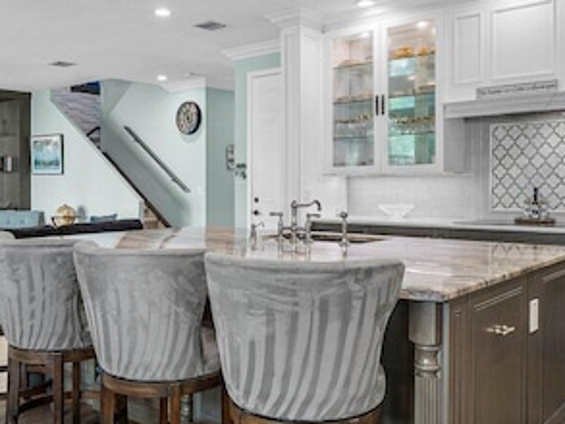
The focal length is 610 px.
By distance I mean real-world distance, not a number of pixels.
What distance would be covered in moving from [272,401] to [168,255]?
58 centimetres

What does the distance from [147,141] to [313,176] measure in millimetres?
4704

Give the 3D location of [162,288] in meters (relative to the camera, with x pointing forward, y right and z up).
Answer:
(2.02, -0.40, -0.25)

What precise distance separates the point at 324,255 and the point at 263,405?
932mm

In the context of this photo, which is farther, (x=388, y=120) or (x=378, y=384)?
(x=388, y=120)

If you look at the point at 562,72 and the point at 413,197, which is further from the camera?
the point at 413,197

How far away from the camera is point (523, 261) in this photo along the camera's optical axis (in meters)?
2.48

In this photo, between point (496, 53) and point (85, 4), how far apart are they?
3.25 metres

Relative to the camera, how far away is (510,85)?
4.39 meters

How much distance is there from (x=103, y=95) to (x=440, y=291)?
8756 millimetres

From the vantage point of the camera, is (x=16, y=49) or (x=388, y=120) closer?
(x=388, y=120)

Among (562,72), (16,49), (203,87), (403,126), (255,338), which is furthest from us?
(203,87)

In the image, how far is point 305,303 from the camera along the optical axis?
5.41 feet

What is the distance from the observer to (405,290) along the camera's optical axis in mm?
1859

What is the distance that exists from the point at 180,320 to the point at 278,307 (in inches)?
20.4

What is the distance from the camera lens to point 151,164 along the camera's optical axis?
9.46 m

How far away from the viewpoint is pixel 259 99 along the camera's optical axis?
612 cm

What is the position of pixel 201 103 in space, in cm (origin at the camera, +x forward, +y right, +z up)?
(864, -116, 156)

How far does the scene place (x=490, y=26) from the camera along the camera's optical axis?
451cm

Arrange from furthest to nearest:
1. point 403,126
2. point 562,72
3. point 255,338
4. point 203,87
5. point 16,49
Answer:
point 203,87 → point 16,49 → point 403,126 → point 562,72 → point 255,338

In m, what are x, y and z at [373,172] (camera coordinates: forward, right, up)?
(5.17, 0.76, 0.34)

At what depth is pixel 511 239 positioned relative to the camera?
4194mm

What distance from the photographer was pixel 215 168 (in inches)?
344
